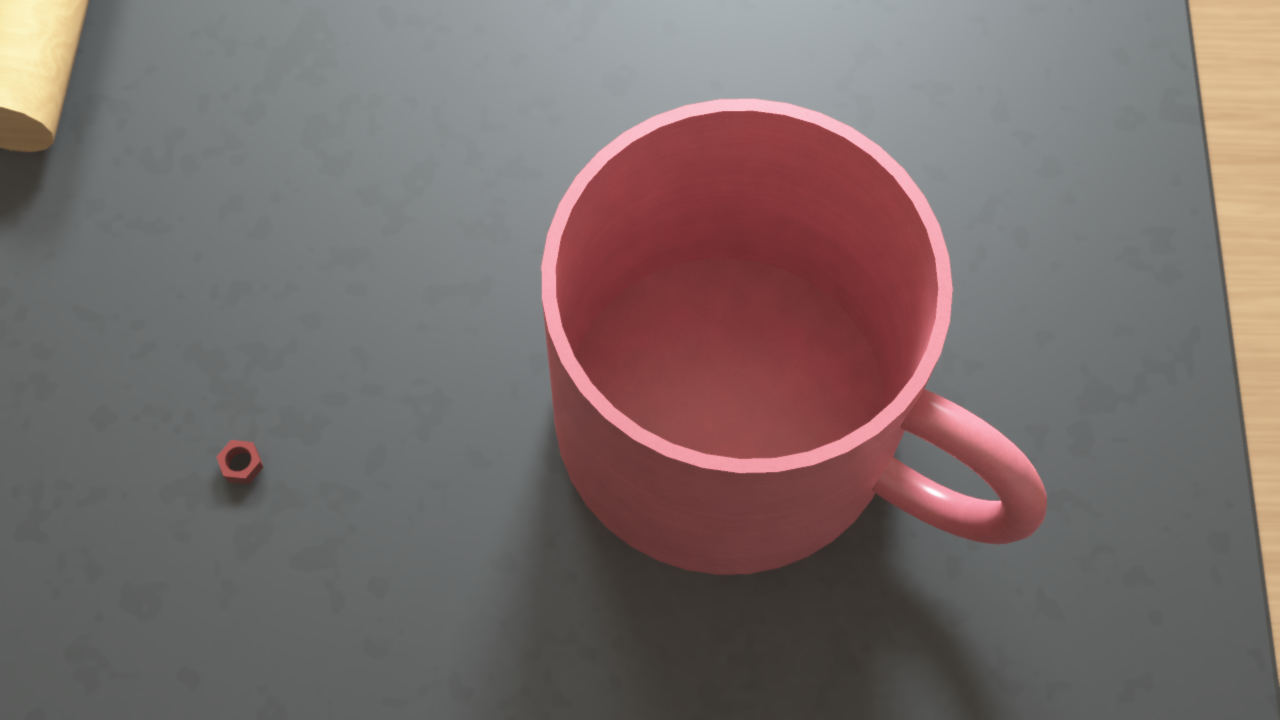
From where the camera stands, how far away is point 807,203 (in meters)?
0.414

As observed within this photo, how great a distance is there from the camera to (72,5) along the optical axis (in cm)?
46.4

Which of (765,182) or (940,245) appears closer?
(940,245)

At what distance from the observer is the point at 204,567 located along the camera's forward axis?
42.4 cm

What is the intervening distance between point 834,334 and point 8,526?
215 mm

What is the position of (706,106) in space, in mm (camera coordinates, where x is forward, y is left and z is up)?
(382, -15, 57)

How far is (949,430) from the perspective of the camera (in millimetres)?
364

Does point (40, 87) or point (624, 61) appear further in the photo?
point (624, 61)

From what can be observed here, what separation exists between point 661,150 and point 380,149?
0.360 ft

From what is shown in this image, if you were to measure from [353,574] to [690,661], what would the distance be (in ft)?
0.283

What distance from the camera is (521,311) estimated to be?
45.1cm

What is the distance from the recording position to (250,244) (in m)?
0.457

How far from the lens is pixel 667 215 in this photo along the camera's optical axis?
1.386ft

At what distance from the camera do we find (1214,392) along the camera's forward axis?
1.459 ft

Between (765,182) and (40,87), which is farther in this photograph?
(40,87)

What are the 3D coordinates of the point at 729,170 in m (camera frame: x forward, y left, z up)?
(0.407, -0.021, 0.045)

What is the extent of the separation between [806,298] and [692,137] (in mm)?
75

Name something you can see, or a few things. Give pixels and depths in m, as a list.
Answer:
- mug (757, 342): 0.444 m
